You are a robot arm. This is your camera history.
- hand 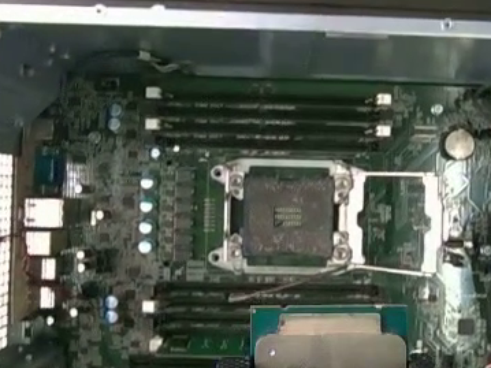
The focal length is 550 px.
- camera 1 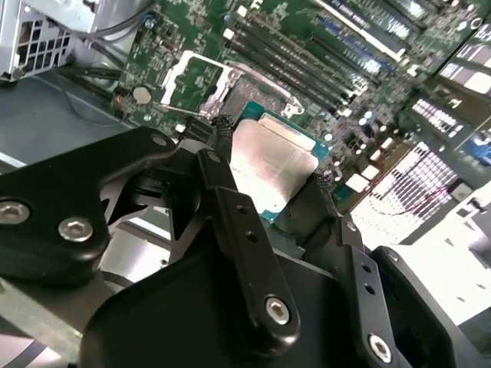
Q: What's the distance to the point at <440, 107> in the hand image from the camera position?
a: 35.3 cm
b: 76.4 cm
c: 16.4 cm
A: a
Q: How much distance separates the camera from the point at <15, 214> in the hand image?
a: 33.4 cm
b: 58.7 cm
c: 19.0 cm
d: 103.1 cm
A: a
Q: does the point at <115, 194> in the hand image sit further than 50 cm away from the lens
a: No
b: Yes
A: a
